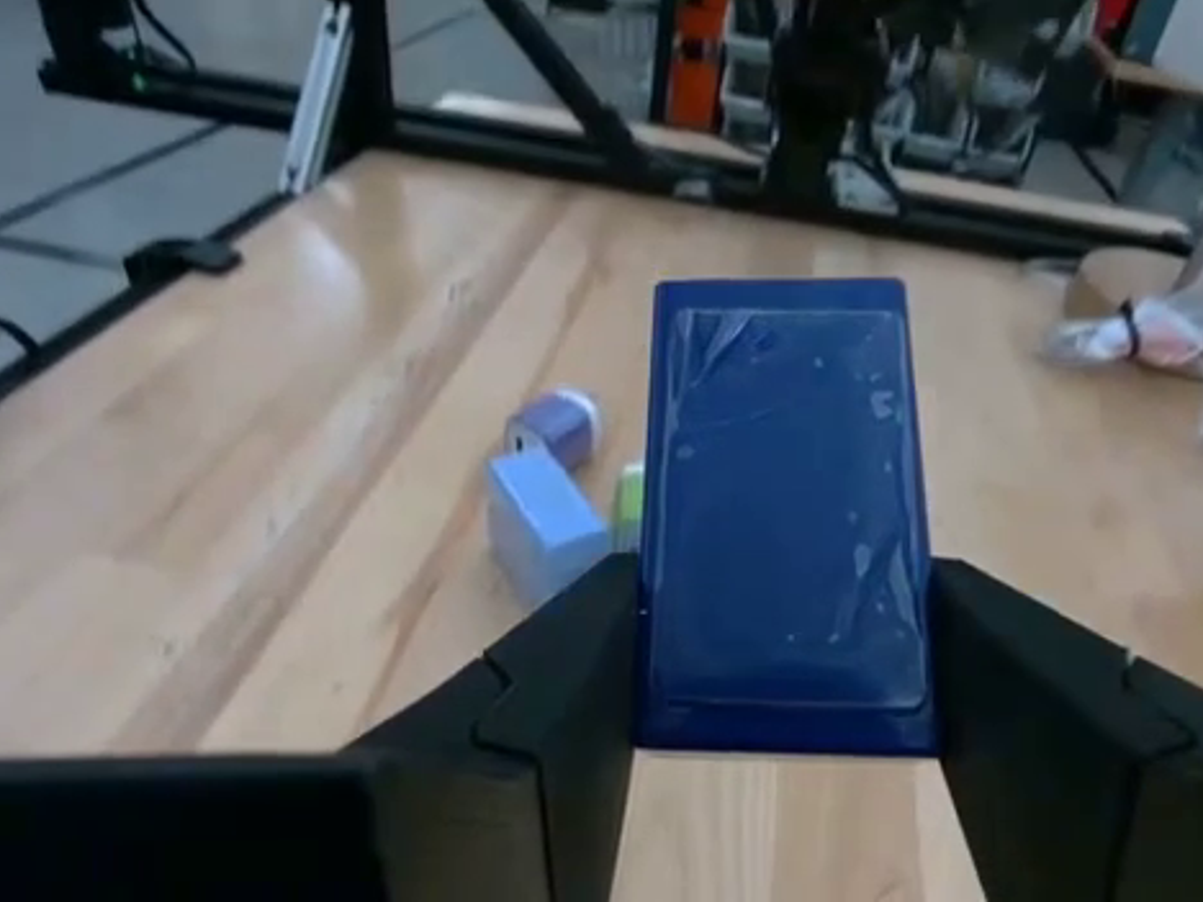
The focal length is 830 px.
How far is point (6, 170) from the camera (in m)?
2.37
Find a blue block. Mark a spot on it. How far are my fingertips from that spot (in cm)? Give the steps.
Where the fingertips would meet: at (773, 584), depth ≈ 10.9 cm
Blue block: at (782, 620), depth ≈ 9.7 cm
Forward = object depth − fingertip depth = 9.7 − 10.9 = -1.2 cm
Right of the fingertips ≈ 0.0 cm
Down from the fingertips ≈ 0.2 cm
Total distance = √(forward² + right² + down²) = √((-1.2)² + 0.0² + 0.2²) = 1.2 cm
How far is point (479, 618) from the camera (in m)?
0.32
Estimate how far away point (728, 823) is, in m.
0.27
